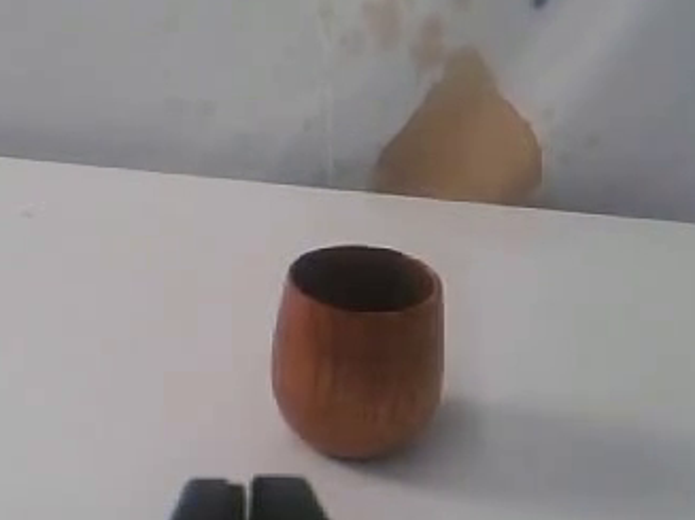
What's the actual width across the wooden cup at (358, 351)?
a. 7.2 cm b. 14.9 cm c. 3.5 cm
a
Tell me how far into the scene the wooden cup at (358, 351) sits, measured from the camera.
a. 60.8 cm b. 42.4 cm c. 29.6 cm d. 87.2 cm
b
